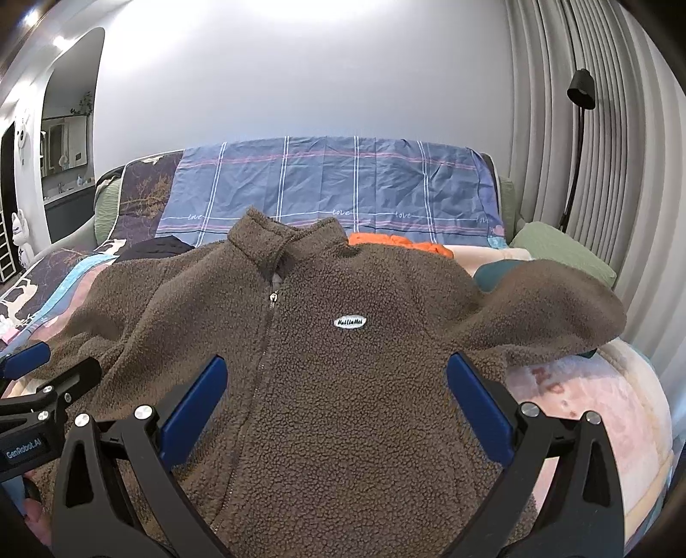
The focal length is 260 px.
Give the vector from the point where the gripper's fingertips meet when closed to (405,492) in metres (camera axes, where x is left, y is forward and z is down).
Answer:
(-0.051, 0.027, 0.134)

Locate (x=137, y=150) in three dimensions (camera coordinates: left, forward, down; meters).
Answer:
(1.200, 1.075, -0.758)

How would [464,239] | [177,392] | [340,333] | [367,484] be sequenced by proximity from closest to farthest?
[177,392], [367,484], [340,333], [464,239]

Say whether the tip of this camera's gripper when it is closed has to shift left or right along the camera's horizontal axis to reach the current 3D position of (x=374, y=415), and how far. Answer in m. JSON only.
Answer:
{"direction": "right", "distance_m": 0.031}

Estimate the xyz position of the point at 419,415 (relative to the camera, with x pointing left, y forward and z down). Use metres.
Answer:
(-0.075, 0.220, 0.130)

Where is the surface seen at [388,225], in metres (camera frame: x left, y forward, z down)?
(-0.187, 1.007, -0.209)

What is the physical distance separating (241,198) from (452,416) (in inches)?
42.68

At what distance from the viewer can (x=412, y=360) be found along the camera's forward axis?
0.901ft

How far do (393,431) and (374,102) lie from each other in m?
1.325

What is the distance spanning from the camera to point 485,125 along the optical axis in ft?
3.678

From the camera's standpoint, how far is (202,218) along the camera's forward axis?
0.991 meters

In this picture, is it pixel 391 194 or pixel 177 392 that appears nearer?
pixel 177 392

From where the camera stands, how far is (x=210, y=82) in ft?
3.200

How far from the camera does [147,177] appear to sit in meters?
1.039

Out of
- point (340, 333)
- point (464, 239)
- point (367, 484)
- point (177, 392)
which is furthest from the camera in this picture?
point (464, 239)

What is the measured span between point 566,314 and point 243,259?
19.31 inches

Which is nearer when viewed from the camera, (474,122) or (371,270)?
(371,270)

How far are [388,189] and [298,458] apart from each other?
102.6 cm

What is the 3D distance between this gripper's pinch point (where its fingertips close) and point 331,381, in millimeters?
158

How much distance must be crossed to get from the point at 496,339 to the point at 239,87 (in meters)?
1.452

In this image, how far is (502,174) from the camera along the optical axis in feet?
4.068

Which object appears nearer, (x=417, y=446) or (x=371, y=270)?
(x=417, y=446)

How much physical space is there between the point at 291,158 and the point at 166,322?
0.954 metres

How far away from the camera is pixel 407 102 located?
42.27 inches

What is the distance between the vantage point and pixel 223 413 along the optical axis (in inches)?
8.89

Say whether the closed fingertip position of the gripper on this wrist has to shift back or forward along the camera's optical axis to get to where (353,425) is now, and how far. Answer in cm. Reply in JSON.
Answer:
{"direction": "forward", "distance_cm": 9.2}

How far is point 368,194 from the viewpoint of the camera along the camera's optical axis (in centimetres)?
103.6
